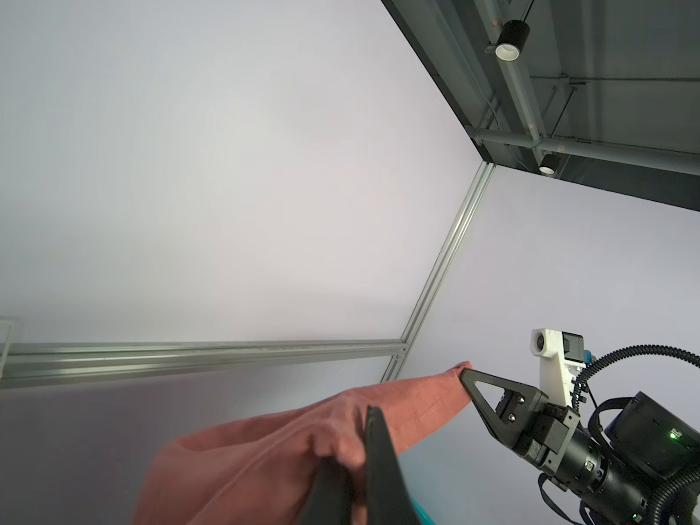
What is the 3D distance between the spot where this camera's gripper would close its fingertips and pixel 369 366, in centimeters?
75.8

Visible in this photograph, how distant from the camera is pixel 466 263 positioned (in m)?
0.833

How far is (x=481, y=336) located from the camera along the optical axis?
77.9 centimetres

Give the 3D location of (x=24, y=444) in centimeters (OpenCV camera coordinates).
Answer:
(-35.4, 18.6, 33.9)

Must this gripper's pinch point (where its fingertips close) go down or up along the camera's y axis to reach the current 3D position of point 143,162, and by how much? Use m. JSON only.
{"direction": "up", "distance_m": 0.143}

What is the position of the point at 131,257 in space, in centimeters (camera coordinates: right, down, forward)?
(-23.7, -0.6, 33.2)

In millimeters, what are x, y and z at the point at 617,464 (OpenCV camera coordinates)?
(281, 198, 297)

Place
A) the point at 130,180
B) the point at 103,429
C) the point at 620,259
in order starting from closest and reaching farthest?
the point at 130,180
the point at 103,429
the point at 620,259

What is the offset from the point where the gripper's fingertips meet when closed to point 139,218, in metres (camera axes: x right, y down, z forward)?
(-0.227, -0.093, 0.226)

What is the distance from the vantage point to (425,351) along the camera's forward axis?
0.864m

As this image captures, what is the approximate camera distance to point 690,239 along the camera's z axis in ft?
1.840

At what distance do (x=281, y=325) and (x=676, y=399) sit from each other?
30.69 inches

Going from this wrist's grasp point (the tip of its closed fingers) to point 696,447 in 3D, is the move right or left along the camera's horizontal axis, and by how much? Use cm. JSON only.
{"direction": "right", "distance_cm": 32.6}

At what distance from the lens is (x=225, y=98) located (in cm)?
32.8

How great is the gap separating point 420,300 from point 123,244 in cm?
72.6

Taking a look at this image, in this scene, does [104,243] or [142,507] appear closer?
[142,507]

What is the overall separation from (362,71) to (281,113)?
149 millimetres

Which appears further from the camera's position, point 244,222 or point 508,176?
point 508,176

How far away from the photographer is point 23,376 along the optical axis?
0.999 feet

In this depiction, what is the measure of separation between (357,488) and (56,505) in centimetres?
54.7

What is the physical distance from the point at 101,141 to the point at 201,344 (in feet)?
0.882

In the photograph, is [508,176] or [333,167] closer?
[333,167]

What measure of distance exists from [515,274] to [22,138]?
2.848 ft

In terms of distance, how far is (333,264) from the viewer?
0.559m

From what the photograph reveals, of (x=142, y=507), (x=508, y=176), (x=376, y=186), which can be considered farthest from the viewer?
(x=508, y=176)

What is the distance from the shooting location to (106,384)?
371 mm

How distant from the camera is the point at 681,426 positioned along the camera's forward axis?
275 millimetres
